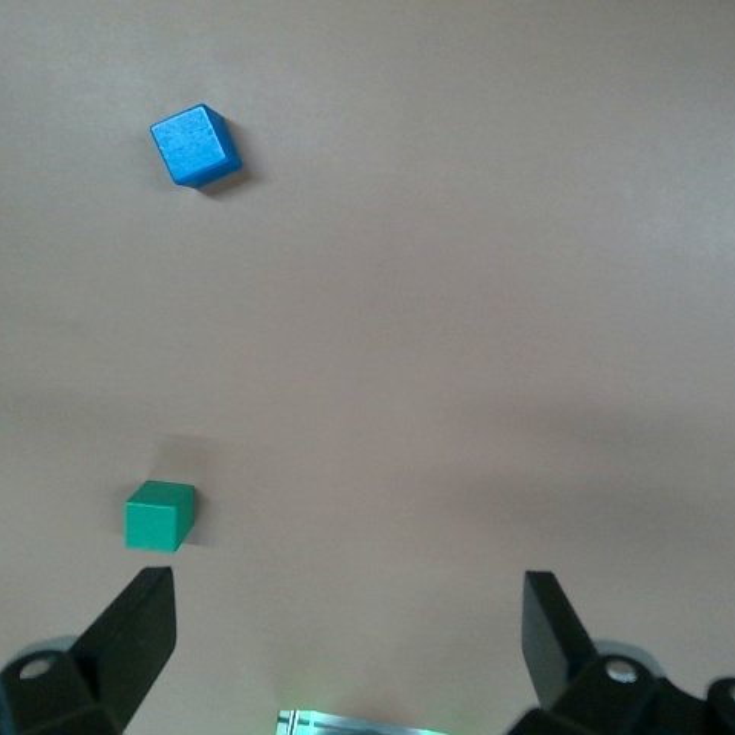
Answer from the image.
Q1. how far is the blue block @ [198, 149] in front of gripper along the direction its pointing
[1] 17.5 centimetres
[2] 33.9 centimetres
A1. 2

Q2. Please give the horizontal and the vertical move that line up the jaws with the blue block @ [198, 149].
[1] left 14.4 centimetres, up 20.0 centimetres
[2] right 14.4 centimetres, up 20.0 centimetres
[3] right 14.4 centimetres, down 20.0 centimetres
[4] left 14.4 centimetres, down 20.0 centimetres
A2. 1

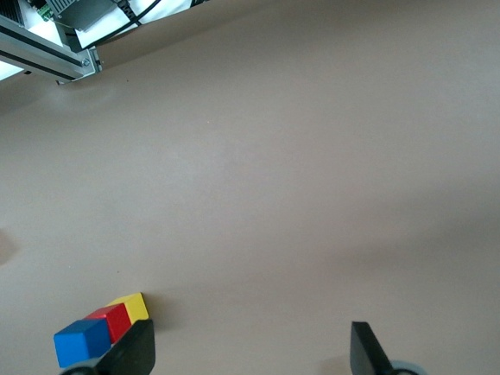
Q3. how far is the blue block @ [83, 340] in front of gripper along the direction its pointing
[1] 19.1 centimetres
[2] 38.9 centimetres
[3] 27.3 centimetres
[4] 55.6 centimetres
A3. 3

Q4. Please give the horizontal and the vertical move that line up the jaws with the blue block @ [83, 340].
[1] left 25.2 centimetres, up 15.2 centimetres
[2] right 25.2 centimetres, down 15.2 centimetres
[3] right 25.2 centimetres, up 15.2 centimetres
[4] left 25.2 centimetres, down 15.2 centimetres
A4. 4

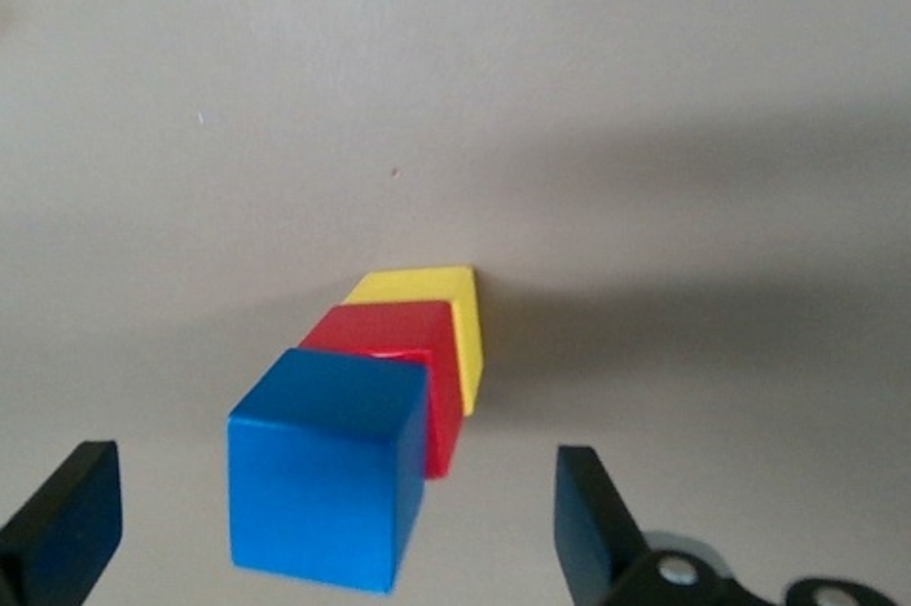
Q5. how far is the blue block @ [328, 432] in front of gripper along the direction its pointing
[1] 3.7 centimetres
[2] 2.3 centimetres
A5. 2

Q6. Please give the horizontal and the vertical move that line up the jaws with the yellow block @ [439, 283].
[1] right 3.1 centimetres, up 0.5 centimetres
[2] left 3.1 centimetres, up 0.5 centimetres
A6. 1

